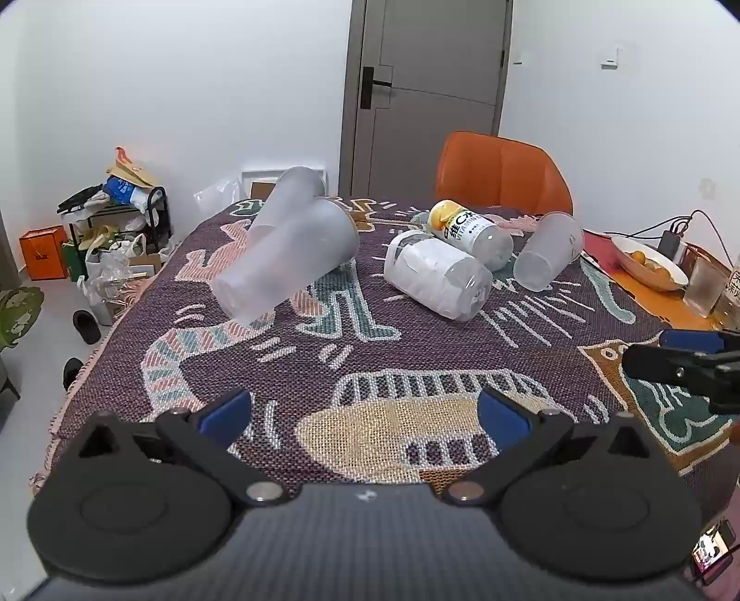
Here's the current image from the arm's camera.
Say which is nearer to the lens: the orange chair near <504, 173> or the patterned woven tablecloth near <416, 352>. the patterned woven tablecloth
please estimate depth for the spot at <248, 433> 8.3in
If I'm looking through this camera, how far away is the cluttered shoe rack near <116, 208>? 56.2in
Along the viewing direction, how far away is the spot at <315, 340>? 11.9in
